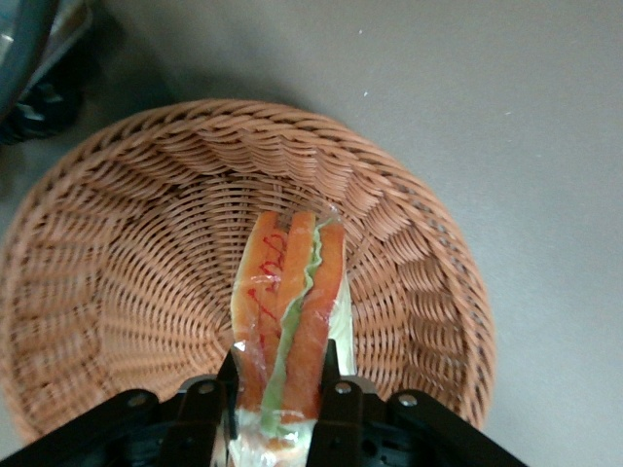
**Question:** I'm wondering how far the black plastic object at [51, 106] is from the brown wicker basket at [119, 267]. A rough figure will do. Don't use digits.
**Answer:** eleven centimetres

